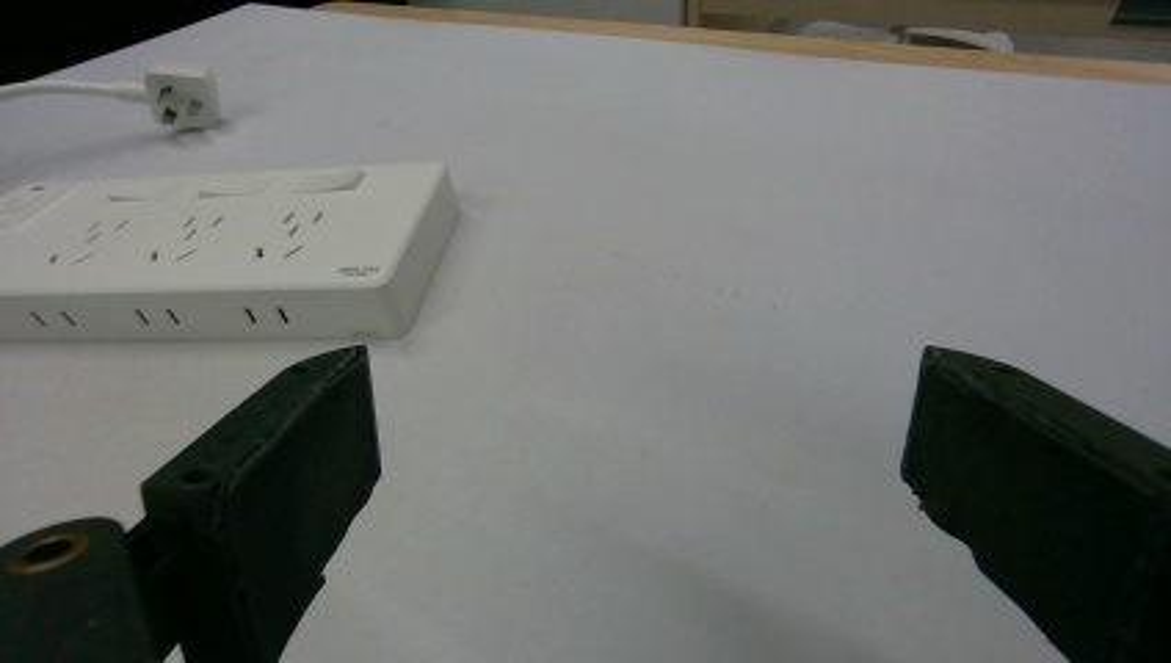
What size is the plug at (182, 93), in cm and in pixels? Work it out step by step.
Real size: about 3.7 cm
Edges: (182, 64), (182, 128)
Apparent size = 128 - 64 = 64 px
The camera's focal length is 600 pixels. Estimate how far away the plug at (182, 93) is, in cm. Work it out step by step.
Depth = focal length * real size / apparent size = 600 * 3.7 / 64 = 34.7 cm
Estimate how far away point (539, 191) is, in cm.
27.9
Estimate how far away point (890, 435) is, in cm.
16.2
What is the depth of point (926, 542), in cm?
14.0
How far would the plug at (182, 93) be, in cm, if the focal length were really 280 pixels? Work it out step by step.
Depth = focal length * real size / apparent size = 280 * 3.7 / 64 = 16.2 cm
